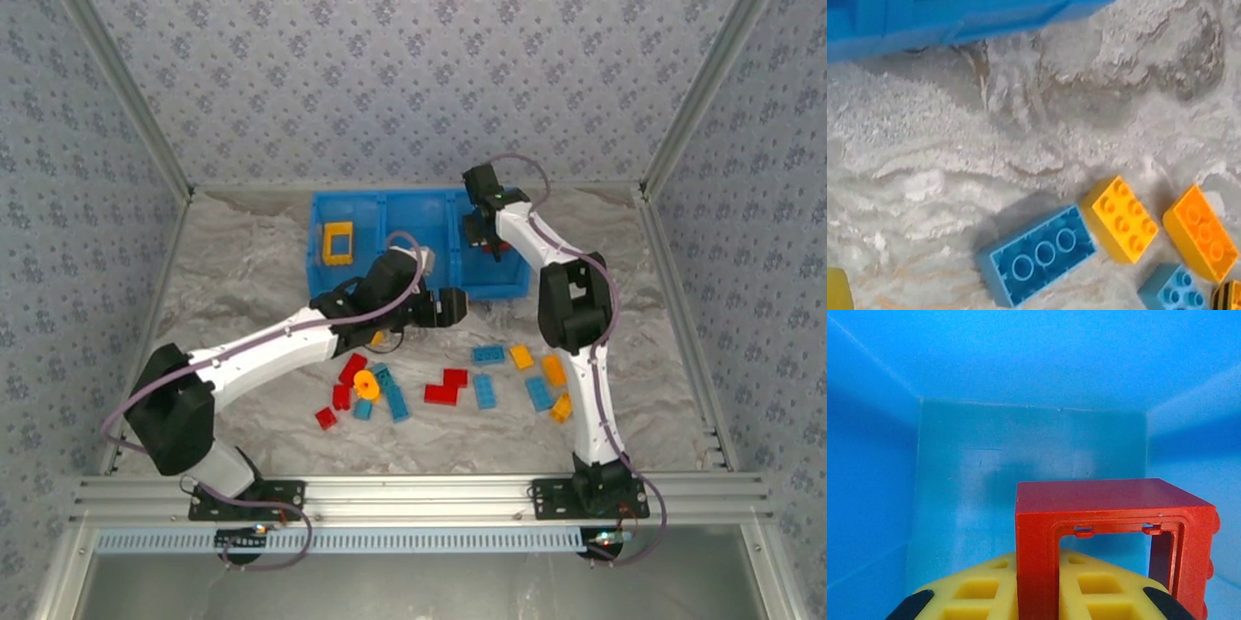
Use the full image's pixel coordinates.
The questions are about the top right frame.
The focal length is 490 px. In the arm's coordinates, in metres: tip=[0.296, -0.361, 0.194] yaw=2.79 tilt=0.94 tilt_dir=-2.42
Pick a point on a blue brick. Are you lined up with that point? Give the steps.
Blue brick: pixel (1037, 255)
Spot straight below the gripper: (850, 290)
Gap right in the picture ≈ 0.091 m
Gap up in the picture ≈ 0.019 m
Picture right, in the arm's axes = (cos(yaw), sin(yaw)) = (cos(2.79), sin(2.79)) = (-0.939, 0.344)
Picture up, in the arm's axes = (-sin(yaw), cos(yaw)) = (-0.344, -0.939)
Move = gap right · picture right + gap up · picture up = 0.091 · (-0.939, 0.344) + 0.019 · (-0.344, -0.939) = (-0.092, 0.013) m
Target = tip + move = (0.296, -0.361) + (-0.092, 0.013) = (0.204, -0.348) m
Distance to move = √((-0.092)² + 0.013²) = 0.093 m
Lined up (within 0.02 m)? 0.093 ≥ 0.02, so no
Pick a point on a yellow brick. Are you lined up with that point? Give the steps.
Yellow brick: pixel (1123, 218)
Spot straight below the gripper: (850, 290)
Gap right in the picture ≈ 0.154 m
Gap up in the picture ≈ 0.043 m
Picture right, in the arm's axes = (cos(yaw), sin(yaw)) = (cos(2.79), sin(2.79)) = (-0.939, 0.344)
Picture up, in the arm's axes = (-sin(yaw), cos(yaw)) = (-0.344, -0.939)
Move = gap right · picture right + gap up · picture up = 0.154 · (-0.939, 0.344) + 0.043 · (-0.344, -0.939) = (-0.159, 0.013) m
Target = tip + move = (0.296, -0.361) + (-0.159, 0.013) = (0.137, -0.348) m
Distance to move = √((-0.159)² + 0.013²) = 0.160 m
Lined up (within 0.02 m)? 0.160 ≥ 0.02, so no
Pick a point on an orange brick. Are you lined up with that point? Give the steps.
Orange brick: pixel (1201, 232)
Spot straight below the gripper: (850, 290)
Gap right in the picture ≈ 0.225 m
Gap up in the picture ≈ 0.037 m
Picture right, in the arm's axes = (cos(yaw), sin(yaw)) = (cos(2.79), sin(2.79)) = (-0.939, 0.344)
Picture up, in the arm's axes = (-sin(yaw), cos(yaw)) = (-0.344, -0.939)
Move = gap right · picture right + gap up · picture up = 0.225 · (-0.939, 0.344) + 0.037 · (-0.344, -0.939) = (-0.224, 0.043) m
Target = tip + move = (0.296, -0.361) + (-0.224, 0.043) = (0.072, -0.318) m
Distance to move = √((-0.224)² + 0.043²) = 0.228 m
Lined up (within 0.02 m)? 0.228 ≥ 0.02, so no
